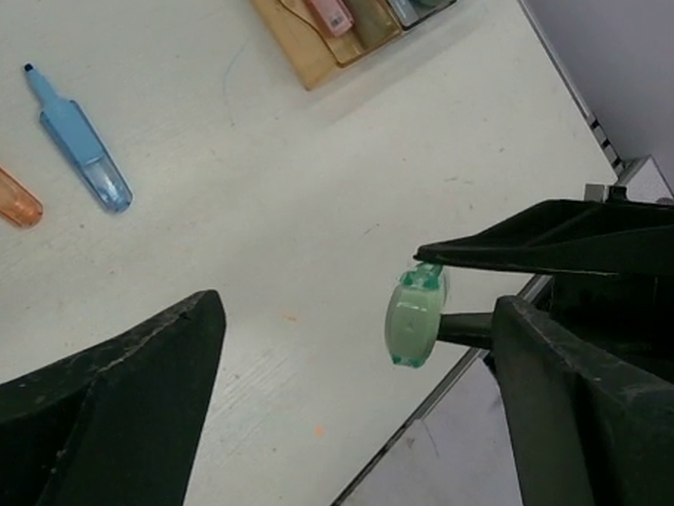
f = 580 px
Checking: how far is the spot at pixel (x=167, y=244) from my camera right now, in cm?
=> 44.7 centimetres
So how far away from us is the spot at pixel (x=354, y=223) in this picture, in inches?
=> 20.6 inches
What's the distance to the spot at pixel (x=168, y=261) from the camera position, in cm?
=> 44.6 centimetres
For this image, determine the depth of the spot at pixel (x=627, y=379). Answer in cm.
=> 8.6 centimetres
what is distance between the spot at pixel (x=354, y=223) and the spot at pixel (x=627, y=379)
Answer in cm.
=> 44.2 centimetres
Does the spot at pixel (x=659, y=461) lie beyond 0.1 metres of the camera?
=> no
